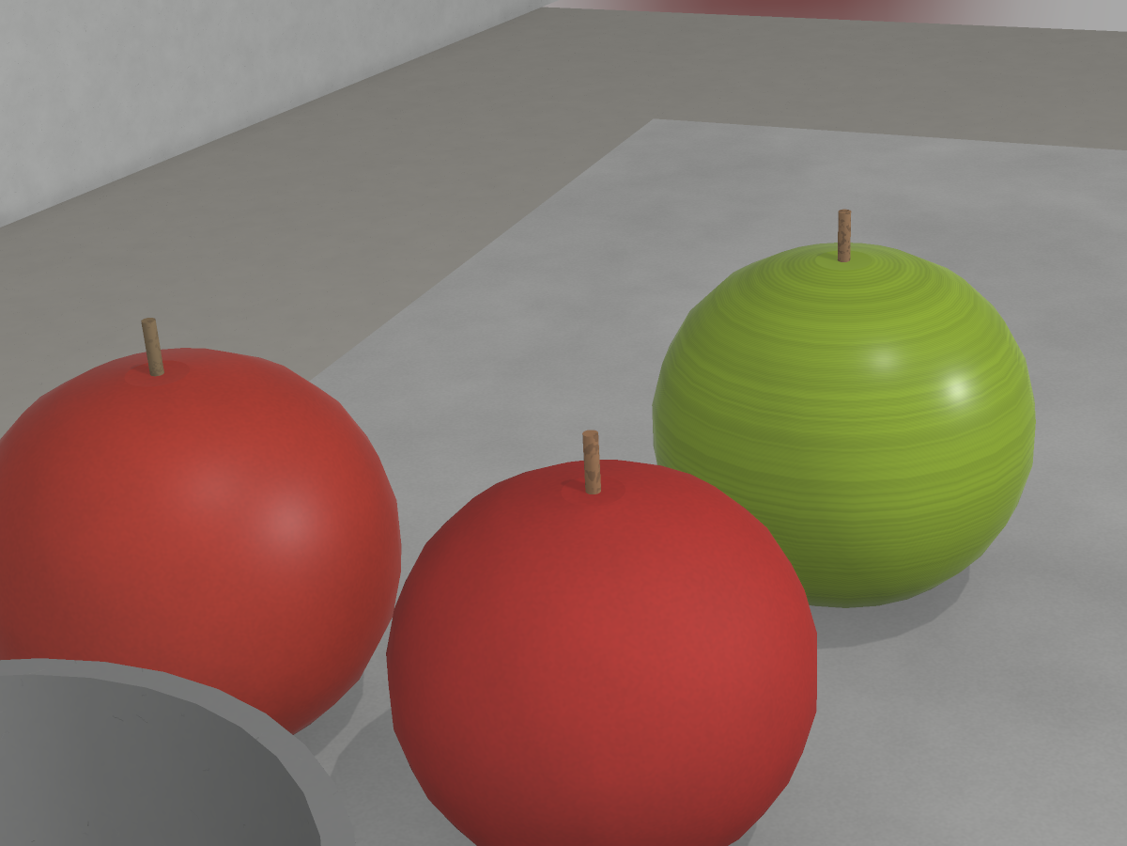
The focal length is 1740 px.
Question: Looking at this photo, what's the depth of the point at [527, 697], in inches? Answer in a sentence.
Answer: The range from the camera to the point at [527, 697] is 10.1 in.

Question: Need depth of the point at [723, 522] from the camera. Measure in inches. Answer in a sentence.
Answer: The point at [723, 522] has a depth from the camera of 10.9 in.

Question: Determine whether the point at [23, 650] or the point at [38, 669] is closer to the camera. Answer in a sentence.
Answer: Out of the point at [23, 650] and the point at [38, 669], closest to the camera is the point at [38, 669].

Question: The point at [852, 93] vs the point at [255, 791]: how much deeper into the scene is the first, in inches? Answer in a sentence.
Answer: The point at [852, 93] sits deeper in the scene than the point at [255, 791], by 150.4 in.

